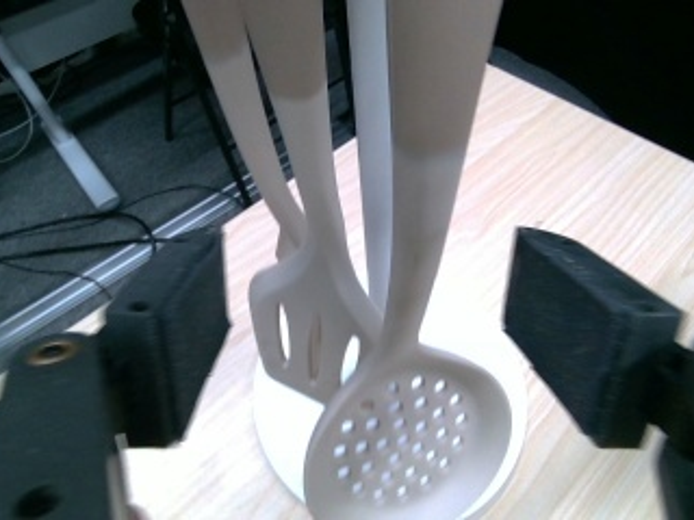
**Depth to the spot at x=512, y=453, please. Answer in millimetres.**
about 335 millimetres

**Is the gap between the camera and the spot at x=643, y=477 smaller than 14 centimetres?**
no

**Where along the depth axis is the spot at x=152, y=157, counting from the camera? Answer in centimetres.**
about 145.3 centimetres

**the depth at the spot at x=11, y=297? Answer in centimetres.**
about 117.5 centimetres

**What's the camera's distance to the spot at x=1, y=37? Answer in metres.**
about 1.195 metres

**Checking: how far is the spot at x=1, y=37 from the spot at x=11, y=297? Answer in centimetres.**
about 68.4 centimetres

